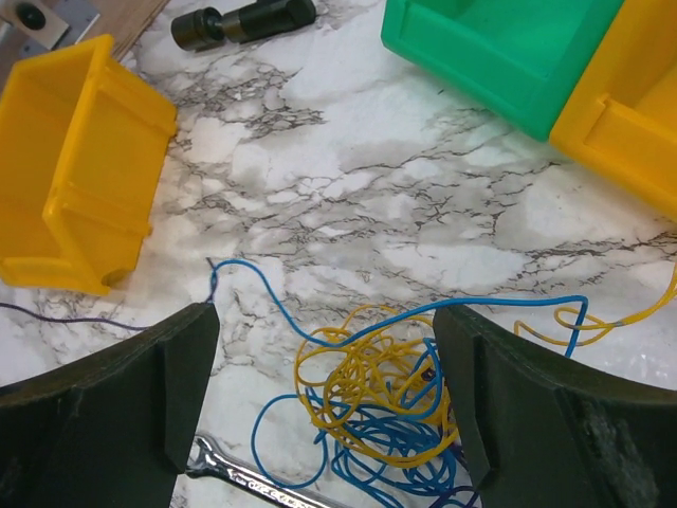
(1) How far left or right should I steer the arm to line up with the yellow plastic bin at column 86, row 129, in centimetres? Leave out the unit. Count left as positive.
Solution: +16.4
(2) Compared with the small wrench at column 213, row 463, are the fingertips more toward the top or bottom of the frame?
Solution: top
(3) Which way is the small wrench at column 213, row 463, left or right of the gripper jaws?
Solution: left
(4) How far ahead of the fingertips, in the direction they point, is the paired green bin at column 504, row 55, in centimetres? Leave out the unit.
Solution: 11.8
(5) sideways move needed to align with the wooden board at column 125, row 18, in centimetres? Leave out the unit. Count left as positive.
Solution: +21.3
